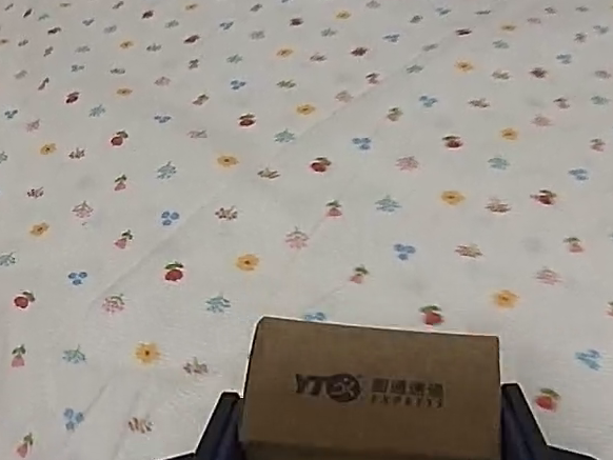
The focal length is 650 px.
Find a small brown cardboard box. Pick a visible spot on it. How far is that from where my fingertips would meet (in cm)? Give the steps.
Where the fingertips would meet: pixel (370, 414), depth ~ 12.9 cm
Small brown cardboard box: pixel (344, 410), depth ~ 10.7 cm
Forward = object depth - fingertip depth = 10.7 - 12.9 = -2.2 cm
Right of the fingertips ~ -0.4 cm
Down from the fingertips ~ -0.7 cm
Total distance = sqrt(forward**2 + right**2 + down**2) = sqrt((-2.2)**2 + (-0.4)**2 + (-0.7)**2) = 2.3 cm
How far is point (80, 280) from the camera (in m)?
0.215
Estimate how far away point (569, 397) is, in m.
0.188
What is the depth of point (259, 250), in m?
0.225
